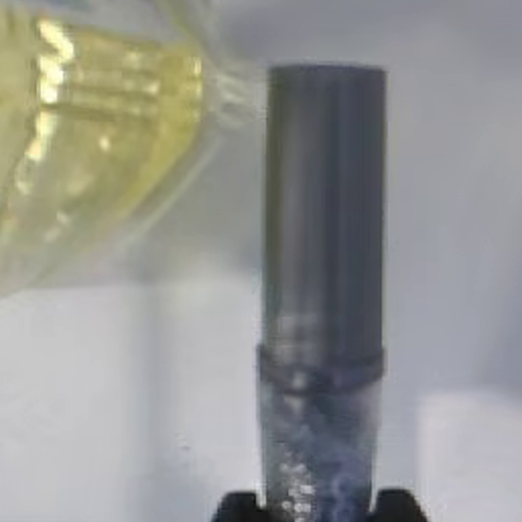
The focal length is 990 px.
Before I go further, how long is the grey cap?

31 mm

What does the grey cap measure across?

12 mm

